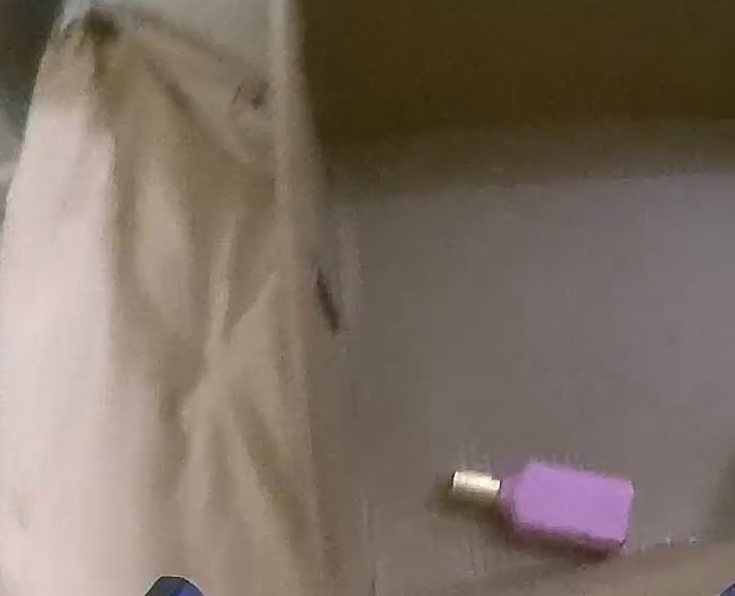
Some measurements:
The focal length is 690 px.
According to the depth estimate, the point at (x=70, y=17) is 410 mm from the camera.
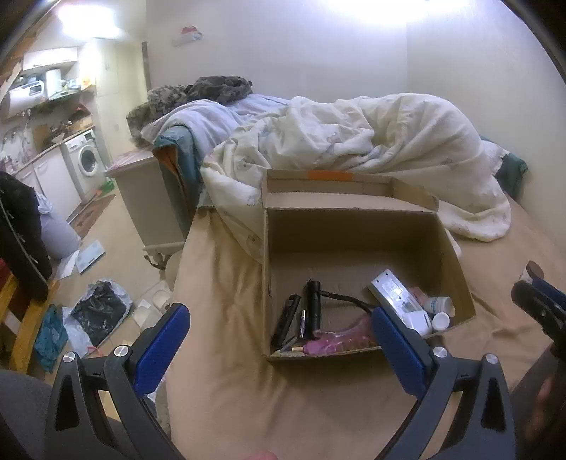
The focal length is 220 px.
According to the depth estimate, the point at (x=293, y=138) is 461 mm from the camera.
